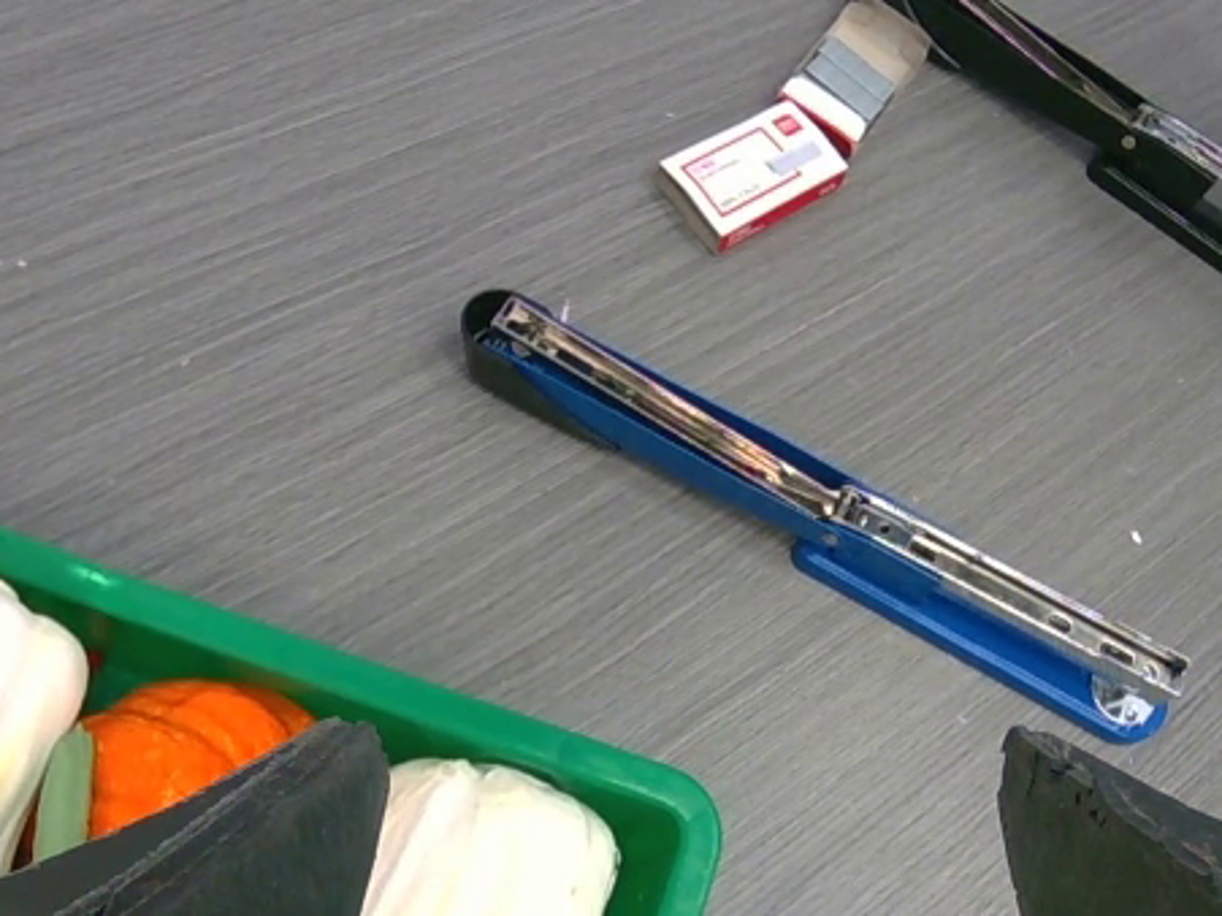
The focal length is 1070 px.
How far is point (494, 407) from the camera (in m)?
0.372
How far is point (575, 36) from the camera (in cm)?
42.8
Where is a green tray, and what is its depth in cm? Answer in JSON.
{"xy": [153, 632], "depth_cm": 26.7}
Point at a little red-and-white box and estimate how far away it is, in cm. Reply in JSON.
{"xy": [768, 166], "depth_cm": 41.7}
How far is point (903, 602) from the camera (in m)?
0.382
